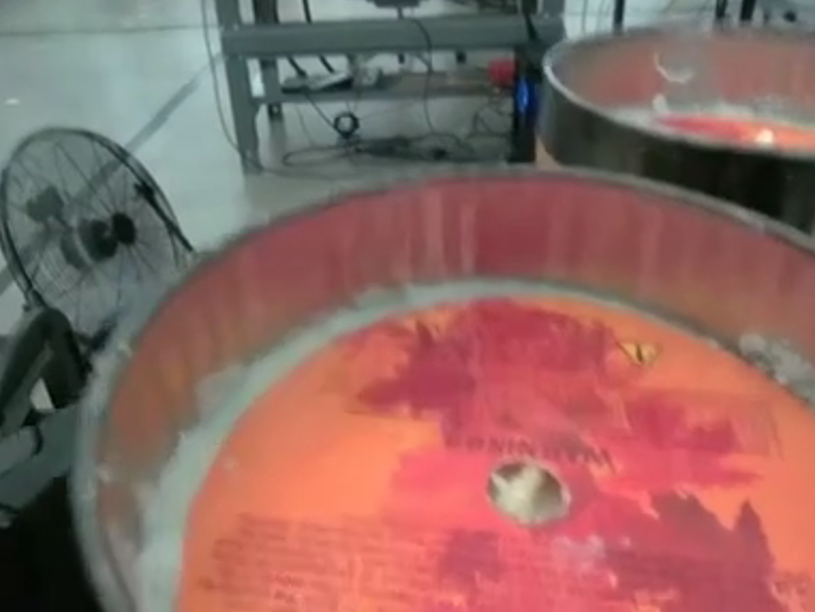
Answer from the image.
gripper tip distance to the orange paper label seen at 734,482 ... 4.2 centimetres.
